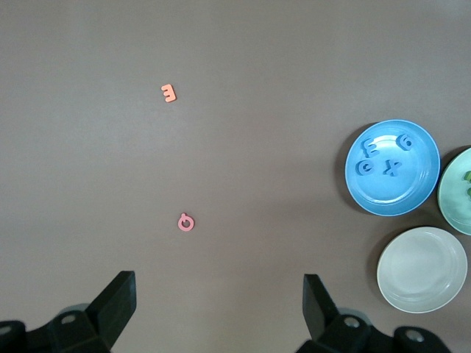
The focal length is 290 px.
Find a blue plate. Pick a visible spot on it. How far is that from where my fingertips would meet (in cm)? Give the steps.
Where the fingertips would meet: at (219, 287), depth ≈ 16.4 cm
Blue plate: at (393, 159), depth ≈ 59.5 cm
Forward = object depth - fingertip depth = 59.5 - 16.4 = 43.1 cm
Right of the fingertips ≈ 33.7 cm
Down from the fingertips ≈ -10.4 cm
Distance = sqrt(forward^2 + right^2 + down^2) = sqrt(43.1^2 + 33.7^2 + (-10.4)^2) = 55.7 cm
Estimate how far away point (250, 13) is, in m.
0.552
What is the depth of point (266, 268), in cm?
62.6
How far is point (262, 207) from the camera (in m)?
0.607
